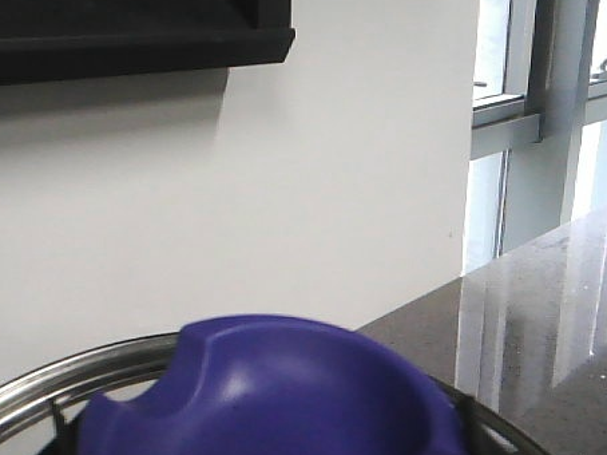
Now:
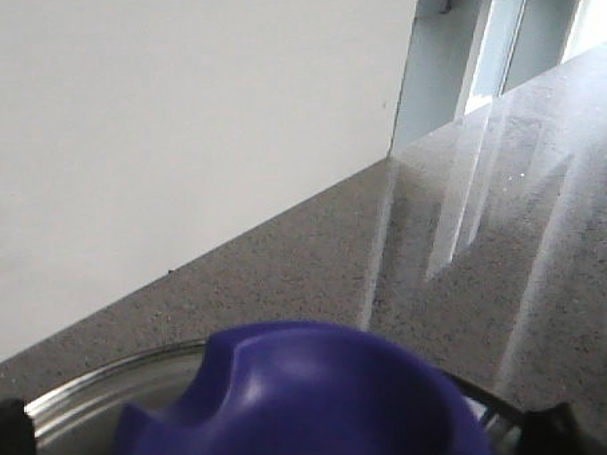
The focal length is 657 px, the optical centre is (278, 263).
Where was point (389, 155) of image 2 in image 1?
[462, 276]
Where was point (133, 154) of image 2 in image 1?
[236, 288]
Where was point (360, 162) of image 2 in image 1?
[433, 283]
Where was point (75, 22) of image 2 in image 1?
[195, 206]
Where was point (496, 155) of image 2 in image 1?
[564, 271]
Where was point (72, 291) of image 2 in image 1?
hidden
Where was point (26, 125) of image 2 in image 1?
[164, 273]
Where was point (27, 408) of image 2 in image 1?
on the gripper
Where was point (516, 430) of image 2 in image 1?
on the gripper
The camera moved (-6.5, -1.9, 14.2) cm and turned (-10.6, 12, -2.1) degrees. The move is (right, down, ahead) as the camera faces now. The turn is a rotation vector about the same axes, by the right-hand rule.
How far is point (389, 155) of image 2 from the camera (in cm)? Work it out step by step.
Match in image 1: (462, 276)
Lens distortion: small
Without the rotation = (462, 276) rotated by (10.6, -12, 2.1) degrees = (323, 159)
Parallax in x = 323 - 389 = -66 px
Pixels from centre = 323 - 278 = 45 px
Depth = (focal length * move right - pixels from centre * move ahead) / parallax = (657 * (-6.5) - 45 * 14.2) / (-66) = (-4270.5 - 639) / (-66) = -4909.5 / (-66) = 74.4 cm
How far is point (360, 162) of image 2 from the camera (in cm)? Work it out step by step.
Match in image 1: (433, 283)
Lens distortion: small
Without the rotation = (433, 283) rotated by (10.6, -12, 2.1) degrees = (295, 164)
Parallax in x = 295 - 360 = -65 px
Pixels from centre = 295 - 278 = 17 px
Depth = (focal length * move right - pixels from centre * move ahead) / parallax = (657 * (-6.5) - 17 * 14.2) / (-65) = (-4270.5 - 241.4) / (-65) = -4511.9 / (-65) = 69.4 cm
